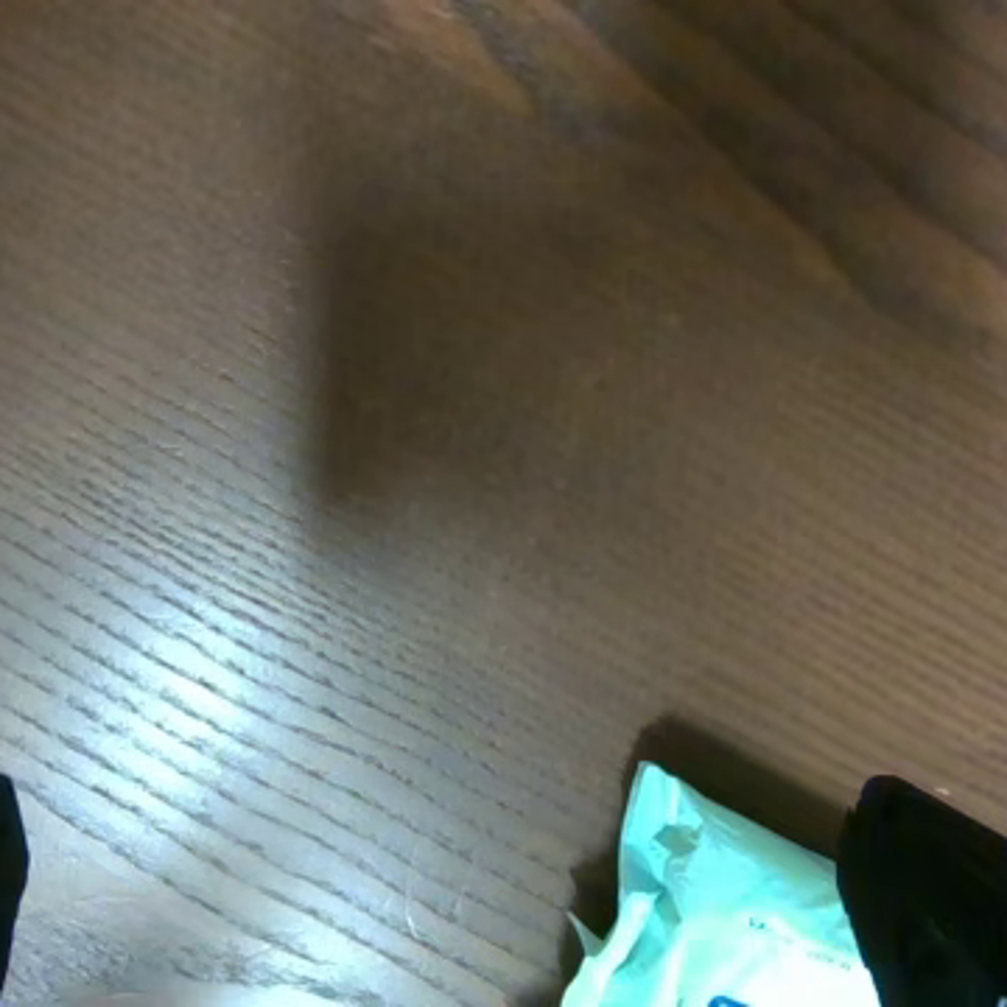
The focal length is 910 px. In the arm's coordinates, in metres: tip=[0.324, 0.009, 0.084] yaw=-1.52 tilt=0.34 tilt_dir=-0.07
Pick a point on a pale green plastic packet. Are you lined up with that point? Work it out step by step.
Pale green plastic packet: at (734, 938)
Going straight down, the gripper lands at: (403, 613)
Offset right in the image: about 0.067 m
Offset up in the image: about -0.063 m
Image right, in the arm's axes = (cos(yaw), sin(yaw)) = (cos(-1.52), sin(-1.52)) = (0.051, -0.999)
Image up, in the arm's axes = (-sin(yaw), cos(yaw)) = (0.999, 0.051)
Move = offset right * image right + offset up * image up = 0.067 * (0.051, -0.999) + (-0.063) * (0.999, 0.051) = (-0.060, -0.070) m
Goal = tip + move = (0.324, 0.009) + (-0.060, -0.070) = (0.264, -0.061) m
Length of the move = sqrt((-0.060)^2 + (-0.070)^2) = 0.092 m
Lined up (within 0.02 m)? 0.092 >= 0.02, so no
